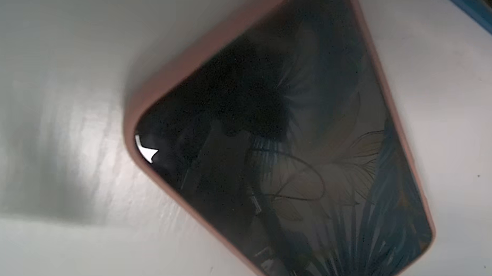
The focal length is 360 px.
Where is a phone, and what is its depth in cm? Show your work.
Pixel: (262, 129)
Opposite edges: (207, 227), (387, 89)
Span in pixels = sqrt((387 - 207)**2 + (227 - 89)**2) = 227 px
Physical span ~ 7.3 cm
Distance from the camera = focal length * physical span / span in pixels = 360 * 7.3 / 227 = 11.6 cm
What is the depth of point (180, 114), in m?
0.095
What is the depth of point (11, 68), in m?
0.085
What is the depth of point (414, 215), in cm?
15.8
